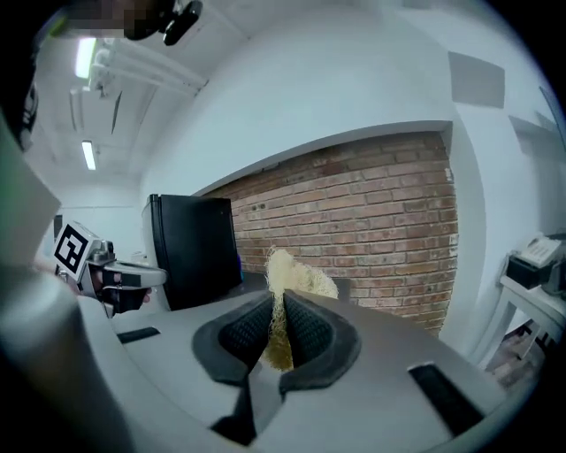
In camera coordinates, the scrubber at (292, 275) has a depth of 11.4 centimeters.
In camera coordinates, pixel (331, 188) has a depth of 63.8 centimeters.
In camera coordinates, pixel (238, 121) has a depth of 74.3 centimeters.
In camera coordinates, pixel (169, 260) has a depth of 39.9 centimeters.
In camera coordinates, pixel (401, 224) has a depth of 48.5 centimeters.
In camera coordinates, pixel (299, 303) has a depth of 8.2 centimeters.
